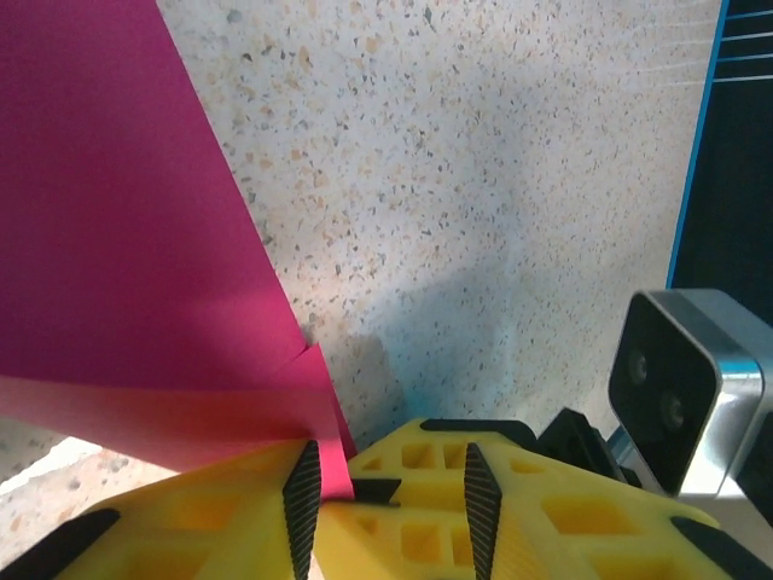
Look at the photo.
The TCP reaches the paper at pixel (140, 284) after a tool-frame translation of 5.1 cm left, 3.1 cm up and 1.6 cm forward.
